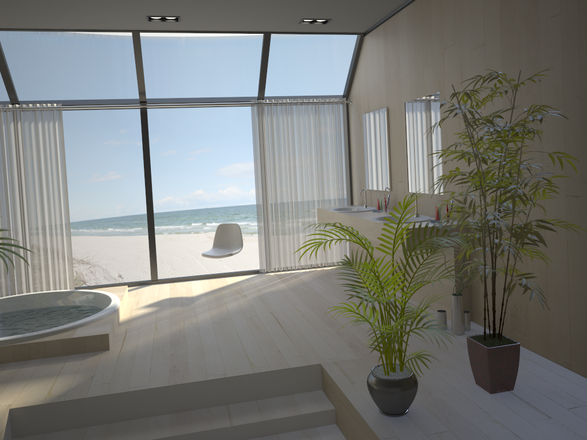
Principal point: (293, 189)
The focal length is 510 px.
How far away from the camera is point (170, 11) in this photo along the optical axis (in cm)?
462

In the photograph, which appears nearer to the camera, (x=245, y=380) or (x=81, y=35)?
(x=245, y=380)

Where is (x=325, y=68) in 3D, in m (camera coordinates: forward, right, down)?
(16.20, 1.03, -3.87)

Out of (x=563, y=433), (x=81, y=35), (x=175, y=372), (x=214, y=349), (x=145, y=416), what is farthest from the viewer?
(x=81, y=35)

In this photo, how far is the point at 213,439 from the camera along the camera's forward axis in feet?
9.39

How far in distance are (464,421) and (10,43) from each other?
1519 cm

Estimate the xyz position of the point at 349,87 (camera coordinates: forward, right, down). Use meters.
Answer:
(6.27, 0.70, -1.26)

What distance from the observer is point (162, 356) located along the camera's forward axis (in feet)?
11.7

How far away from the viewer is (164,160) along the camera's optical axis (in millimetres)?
15864

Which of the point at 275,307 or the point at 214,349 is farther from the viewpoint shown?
the point at 275,307

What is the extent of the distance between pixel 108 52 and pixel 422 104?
42.9 ft

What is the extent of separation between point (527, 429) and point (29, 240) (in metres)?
5.12

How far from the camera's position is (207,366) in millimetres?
3332

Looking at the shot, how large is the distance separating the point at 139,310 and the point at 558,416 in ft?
11.9

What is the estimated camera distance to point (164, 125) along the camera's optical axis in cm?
1583

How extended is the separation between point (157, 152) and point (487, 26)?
44.2 feet

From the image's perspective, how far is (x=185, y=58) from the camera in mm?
15914

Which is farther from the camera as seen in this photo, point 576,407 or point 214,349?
point 214,349

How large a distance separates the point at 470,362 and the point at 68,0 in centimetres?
407

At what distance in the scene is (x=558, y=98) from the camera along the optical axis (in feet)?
9.71

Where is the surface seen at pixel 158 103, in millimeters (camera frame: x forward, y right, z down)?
(5863, -1560, -996)

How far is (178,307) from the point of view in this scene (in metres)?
4.85

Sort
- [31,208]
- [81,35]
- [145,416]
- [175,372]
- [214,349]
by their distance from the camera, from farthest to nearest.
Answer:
[81,35]
[31,208]
[214,349]
[175,372]
[145,416]
